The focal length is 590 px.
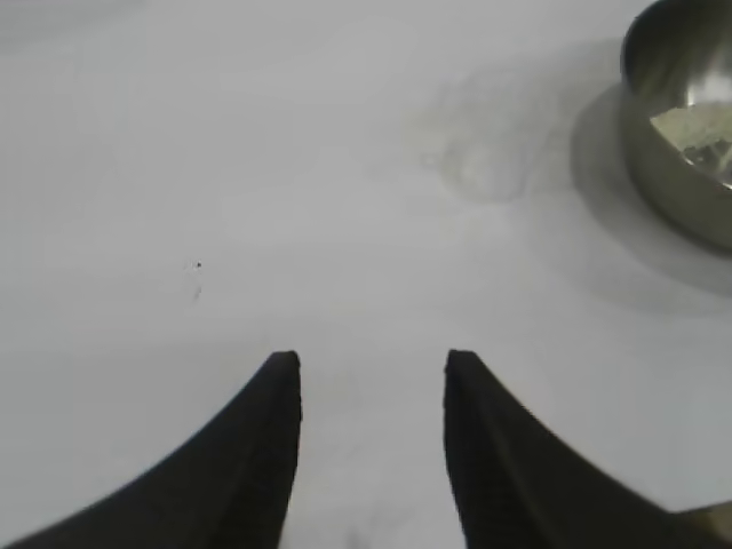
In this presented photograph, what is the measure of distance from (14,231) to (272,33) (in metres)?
0.267

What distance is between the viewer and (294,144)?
0.456 metres

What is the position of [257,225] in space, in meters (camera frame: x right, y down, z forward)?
(-0.081, -0.023, 0.415)

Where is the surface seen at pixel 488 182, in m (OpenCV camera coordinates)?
(0.086, -0.057, 0.439)

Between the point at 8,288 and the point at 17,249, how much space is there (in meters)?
0.031

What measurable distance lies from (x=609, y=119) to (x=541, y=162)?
0.076 m

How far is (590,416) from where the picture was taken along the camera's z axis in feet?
1.128

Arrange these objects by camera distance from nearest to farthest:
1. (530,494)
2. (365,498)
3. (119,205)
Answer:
(530,494) < (365,498) < (119,205)

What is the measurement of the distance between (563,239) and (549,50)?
0.201m

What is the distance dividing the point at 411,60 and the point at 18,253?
33.7 centimetres

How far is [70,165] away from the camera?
44.2 centimetres

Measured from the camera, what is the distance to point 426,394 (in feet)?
1.150

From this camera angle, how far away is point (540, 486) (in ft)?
0.245

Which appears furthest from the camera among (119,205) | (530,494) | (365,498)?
(119,205)

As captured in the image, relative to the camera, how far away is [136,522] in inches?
2.55

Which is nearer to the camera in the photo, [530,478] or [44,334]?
[530,478]

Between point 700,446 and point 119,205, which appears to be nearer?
point 700,446

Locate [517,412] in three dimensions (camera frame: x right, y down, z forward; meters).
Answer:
(0.023, 0.025, 0.096)

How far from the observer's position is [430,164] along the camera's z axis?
17.62 inches

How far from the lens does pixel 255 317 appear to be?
1.235 feet

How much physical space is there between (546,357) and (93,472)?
0.878ft

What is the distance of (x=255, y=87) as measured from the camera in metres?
0.489

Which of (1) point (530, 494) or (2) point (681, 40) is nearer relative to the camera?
(1) point (530, 494)
